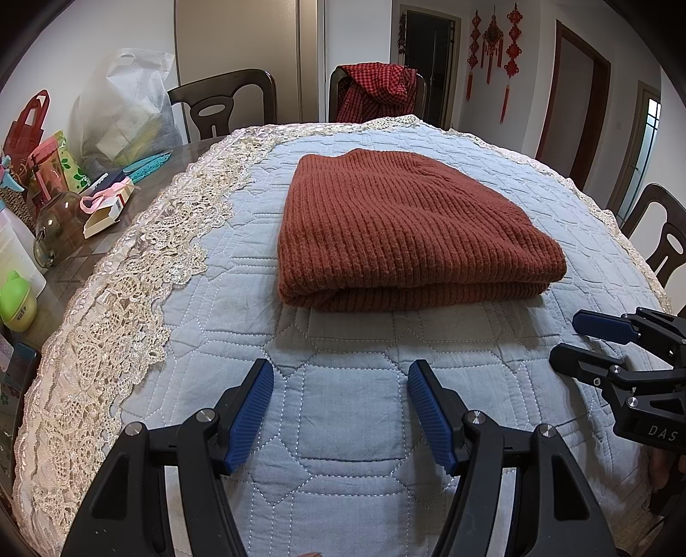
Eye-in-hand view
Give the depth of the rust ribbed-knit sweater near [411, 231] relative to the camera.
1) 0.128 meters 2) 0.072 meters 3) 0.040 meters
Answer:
1) 0.128 meters
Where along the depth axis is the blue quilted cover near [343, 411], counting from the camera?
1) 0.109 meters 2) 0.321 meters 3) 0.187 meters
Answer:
1) 0.109 meters
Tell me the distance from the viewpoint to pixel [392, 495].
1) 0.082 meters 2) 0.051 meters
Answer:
1) 0.082 meters
